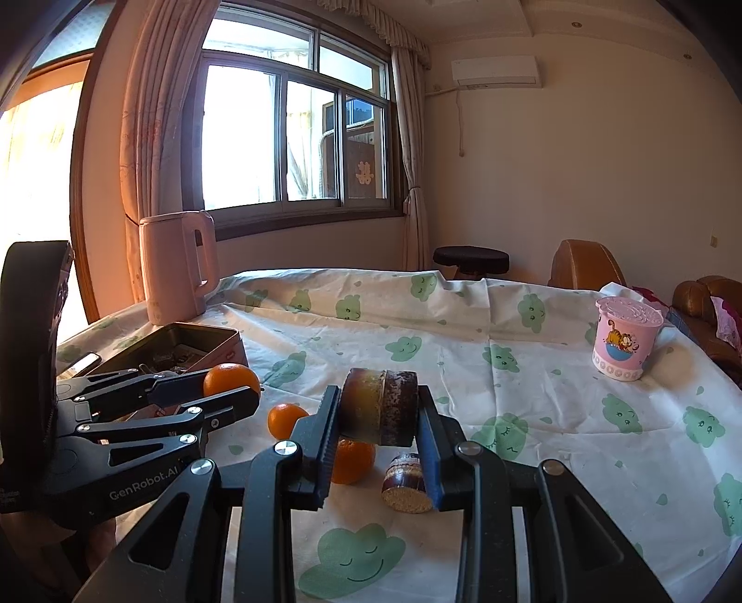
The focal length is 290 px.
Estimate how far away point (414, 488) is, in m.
0.14
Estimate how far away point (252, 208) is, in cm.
131.6
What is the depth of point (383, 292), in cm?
45.2
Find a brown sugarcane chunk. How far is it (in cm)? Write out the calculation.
Pixel: (375, 407)
Endpoints: (339, 405), (417, 410)
Size in pixels = √((417 - 339)² + (410 - 405)²) = 78 px
True size ≈ 2.9 cm
Depth = focal length · true size / size in pixels = 290 · 2.9 / 78 = 10.8 cm
